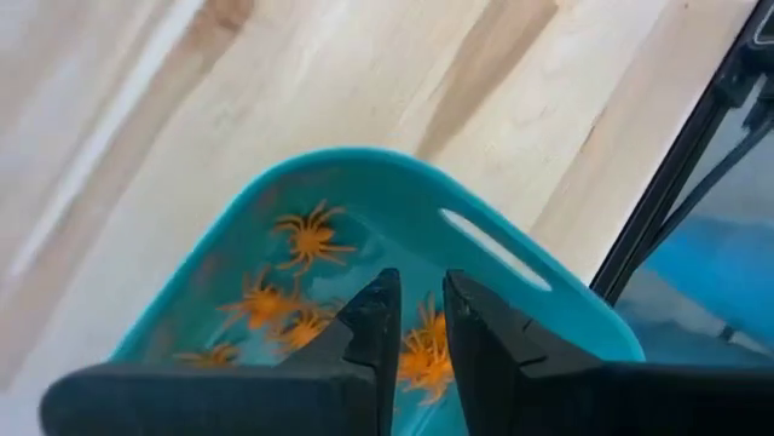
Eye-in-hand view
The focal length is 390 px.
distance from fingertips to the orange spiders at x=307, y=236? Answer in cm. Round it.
7 centimetres.
